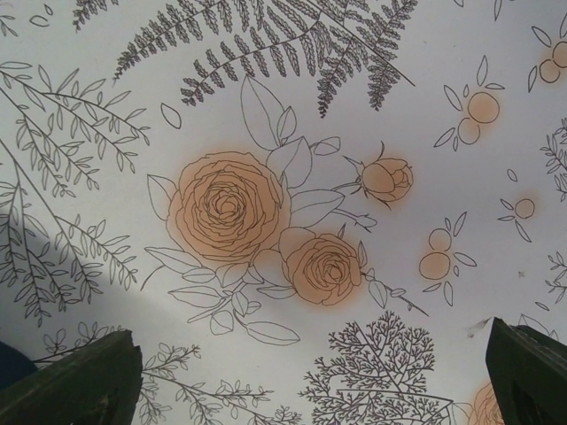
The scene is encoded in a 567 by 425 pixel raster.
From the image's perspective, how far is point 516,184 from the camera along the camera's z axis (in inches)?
5.47

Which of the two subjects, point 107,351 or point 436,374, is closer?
point 107,351

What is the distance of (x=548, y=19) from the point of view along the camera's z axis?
13.1cm

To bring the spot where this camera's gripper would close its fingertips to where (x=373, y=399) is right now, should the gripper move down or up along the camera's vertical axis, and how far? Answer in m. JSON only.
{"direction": "down", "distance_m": 0.040}

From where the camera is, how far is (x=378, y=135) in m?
0.133

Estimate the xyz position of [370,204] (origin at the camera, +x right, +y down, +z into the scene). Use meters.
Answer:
(0.032, -0.003, 0.136)

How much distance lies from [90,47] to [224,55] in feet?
0.134

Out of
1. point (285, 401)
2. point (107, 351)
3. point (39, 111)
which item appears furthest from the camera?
point (285, 401)

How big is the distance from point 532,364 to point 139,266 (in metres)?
0.118

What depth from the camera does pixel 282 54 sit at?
0.127 metres

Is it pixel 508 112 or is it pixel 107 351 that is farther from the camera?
pixel 508 112

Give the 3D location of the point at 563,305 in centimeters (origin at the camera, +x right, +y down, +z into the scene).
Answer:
(11.6, 3.9, 14.8)

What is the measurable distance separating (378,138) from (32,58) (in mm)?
113

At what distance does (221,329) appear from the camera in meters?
0.139

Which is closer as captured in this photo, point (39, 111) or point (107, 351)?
point (107, 351)

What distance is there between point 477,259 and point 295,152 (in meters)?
0.082

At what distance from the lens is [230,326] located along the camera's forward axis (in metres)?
0.139

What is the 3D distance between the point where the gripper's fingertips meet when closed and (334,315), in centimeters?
4.8

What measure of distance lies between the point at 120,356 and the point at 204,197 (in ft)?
0.189

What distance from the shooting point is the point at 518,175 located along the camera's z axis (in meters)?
0.139

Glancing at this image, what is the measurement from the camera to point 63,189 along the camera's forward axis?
0.422ft

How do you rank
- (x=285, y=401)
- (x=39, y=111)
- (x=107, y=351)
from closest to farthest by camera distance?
(x=107, y=351) < (x=39, y=111) < (x=285, y=401)

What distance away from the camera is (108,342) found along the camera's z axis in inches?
3.45

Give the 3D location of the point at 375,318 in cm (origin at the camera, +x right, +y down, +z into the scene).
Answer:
(3.5, 4.1, 14.3)

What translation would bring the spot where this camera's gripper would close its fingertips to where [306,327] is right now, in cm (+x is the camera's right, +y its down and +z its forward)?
(-0.1, 0.8, 4.7)

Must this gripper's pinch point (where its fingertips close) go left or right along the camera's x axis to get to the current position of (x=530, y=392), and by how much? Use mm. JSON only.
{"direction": "right", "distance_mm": 44}
